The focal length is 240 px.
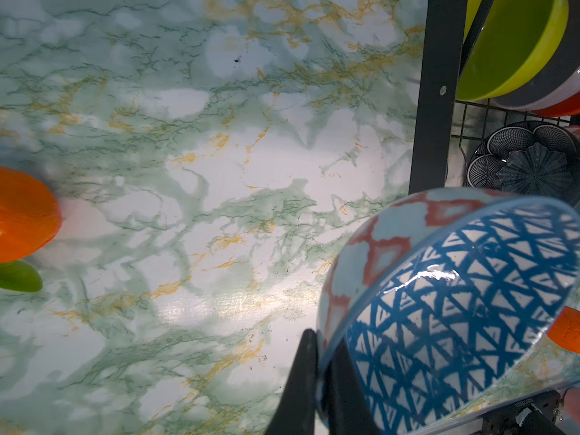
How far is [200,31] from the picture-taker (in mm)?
220

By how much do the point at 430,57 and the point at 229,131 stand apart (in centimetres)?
21.6

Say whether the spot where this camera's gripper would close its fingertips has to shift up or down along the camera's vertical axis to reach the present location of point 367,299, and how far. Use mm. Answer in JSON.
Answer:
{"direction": "up", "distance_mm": 24}

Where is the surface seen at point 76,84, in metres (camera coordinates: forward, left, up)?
(0.212, 0.170, 0.101)

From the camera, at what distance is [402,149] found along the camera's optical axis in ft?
0.927

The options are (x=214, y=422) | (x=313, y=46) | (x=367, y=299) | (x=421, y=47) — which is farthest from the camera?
(x=214, y=422)

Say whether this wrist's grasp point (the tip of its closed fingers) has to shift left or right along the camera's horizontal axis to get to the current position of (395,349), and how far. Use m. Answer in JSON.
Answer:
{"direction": "right", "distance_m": 0.049}

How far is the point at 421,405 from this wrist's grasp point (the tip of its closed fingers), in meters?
0.078

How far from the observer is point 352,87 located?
25.6 centimetres

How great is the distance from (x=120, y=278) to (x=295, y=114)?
0.723 feet

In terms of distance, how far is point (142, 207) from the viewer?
0.780 feet

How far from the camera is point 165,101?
22.6 cm

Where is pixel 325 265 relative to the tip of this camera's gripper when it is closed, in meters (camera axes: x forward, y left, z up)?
(0.191, -0.032, -0.006)

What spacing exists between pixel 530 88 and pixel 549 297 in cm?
23.9

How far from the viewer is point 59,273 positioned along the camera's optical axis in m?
0.234

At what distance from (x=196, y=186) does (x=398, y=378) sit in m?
0.216

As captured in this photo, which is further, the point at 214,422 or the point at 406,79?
the point at 214,422

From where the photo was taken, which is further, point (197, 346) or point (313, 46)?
point (197, 346)

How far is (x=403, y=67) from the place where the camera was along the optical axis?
26.3 cm

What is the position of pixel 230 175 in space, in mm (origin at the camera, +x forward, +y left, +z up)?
(248, 57, 40)

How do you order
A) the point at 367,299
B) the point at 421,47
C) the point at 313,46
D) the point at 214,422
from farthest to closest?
1. the point at 214,422
2. the point at 421,47
3. the point at 313,46
4. the point at 367,299

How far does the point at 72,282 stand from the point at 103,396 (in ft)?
0.357

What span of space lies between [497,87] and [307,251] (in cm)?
23.8

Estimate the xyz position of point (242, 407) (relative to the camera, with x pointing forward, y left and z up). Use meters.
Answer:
(0.296, 0.052, -0.202)

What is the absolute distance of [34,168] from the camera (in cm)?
21.8

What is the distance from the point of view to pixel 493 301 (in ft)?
0.401
